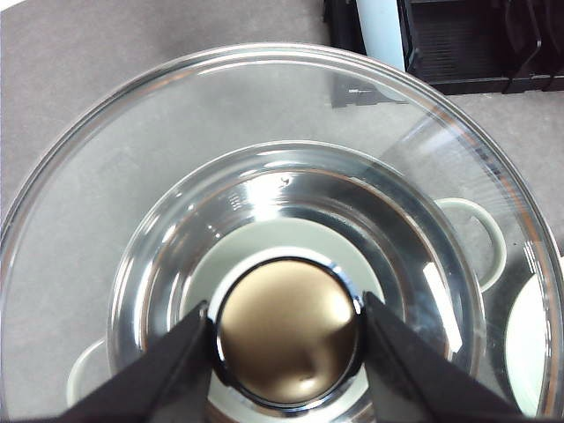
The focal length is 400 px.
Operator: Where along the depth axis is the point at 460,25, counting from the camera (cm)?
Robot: 46.5
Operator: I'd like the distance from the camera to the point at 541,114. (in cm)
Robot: 44.8
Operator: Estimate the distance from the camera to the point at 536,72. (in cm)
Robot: 43.6
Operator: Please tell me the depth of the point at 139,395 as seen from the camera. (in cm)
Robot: 7.8
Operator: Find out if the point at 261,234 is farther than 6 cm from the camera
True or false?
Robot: True.
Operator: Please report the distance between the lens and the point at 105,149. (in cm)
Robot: 17.6
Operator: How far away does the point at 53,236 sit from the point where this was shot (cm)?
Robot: 17.4
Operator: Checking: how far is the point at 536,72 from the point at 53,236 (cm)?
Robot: 47.9
